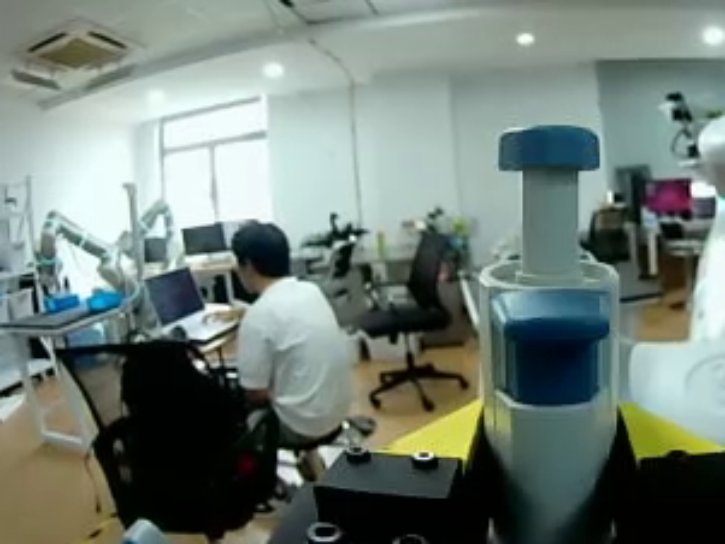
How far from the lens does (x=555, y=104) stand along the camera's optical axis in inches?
188.07

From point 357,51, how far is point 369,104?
0.928 meters

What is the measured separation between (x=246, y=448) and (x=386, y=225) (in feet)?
13.266

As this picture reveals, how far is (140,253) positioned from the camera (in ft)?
9.756

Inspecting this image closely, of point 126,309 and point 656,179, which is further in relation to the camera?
point 656,179

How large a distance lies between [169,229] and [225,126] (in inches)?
110.09

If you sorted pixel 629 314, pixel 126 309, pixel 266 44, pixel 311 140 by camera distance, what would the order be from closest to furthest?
pixel 629 314
pixel 126 309
pixel 266 44
pixel 311 140

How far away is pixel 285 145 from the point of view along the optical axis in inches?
215.40

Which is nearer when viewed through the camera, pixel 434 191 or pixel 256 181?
pixel 434 191

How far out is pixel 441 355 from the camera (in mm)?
3805

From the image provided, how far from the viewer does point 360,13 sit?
11.806 feet

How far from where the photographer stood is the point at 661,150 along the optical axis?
15.010 feet

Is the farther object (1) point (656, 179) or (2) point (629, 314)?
(1) point (656, 179)

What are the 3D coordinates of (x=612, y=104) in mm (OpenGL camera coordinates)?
(2540, 1754, -4640)

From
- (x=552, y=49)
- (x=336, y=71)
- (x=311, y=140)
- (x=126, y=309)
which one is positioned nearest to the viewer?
(x=126, y=309)

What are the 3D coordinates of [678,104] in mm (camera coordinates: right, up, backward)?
(1361, 745, -1854)

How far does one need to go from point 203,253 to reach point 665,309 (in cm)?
497.4

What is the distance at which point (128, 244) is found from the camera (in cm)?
321.7

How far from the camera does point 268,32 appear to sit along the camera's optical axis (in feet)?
12.492

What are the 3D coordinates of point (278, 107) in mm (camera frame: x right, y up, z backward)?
(-1017, 1755, -5465)

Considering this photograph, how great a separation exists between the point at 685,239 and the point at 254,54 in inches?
165.40

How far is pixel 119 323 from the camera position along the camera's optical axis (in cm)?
289.9

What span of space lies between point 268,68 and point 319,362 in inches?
137.76
